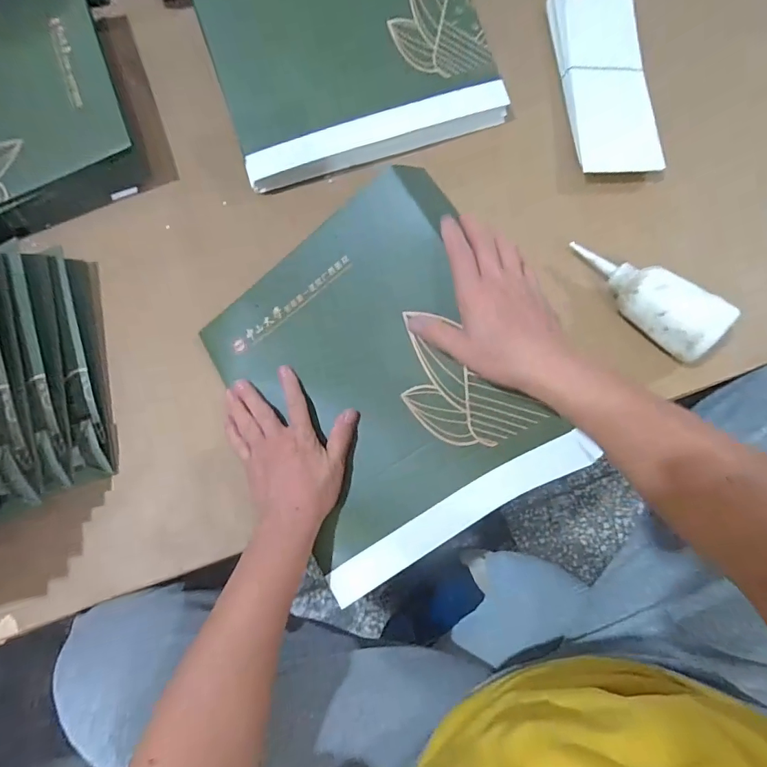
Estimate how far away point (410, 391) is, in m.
0.419
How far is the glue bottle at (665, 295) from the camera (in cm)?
43.6
